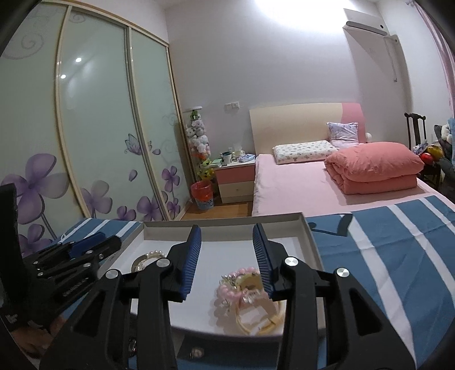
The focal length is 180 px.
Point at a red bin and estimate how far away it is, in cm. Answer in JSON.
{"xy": [202, 195], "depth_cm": 194.3}
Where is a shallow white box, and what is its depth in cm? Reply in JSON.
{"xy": [310, 236], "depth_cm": 22.3}
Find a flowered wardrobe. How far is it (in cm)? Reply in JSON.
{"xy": [93, 137], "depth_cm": 89.7}
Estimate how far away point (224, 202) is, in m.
2.06
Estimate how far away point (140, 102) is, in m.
1.36
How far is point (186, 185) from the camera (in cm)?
217.7
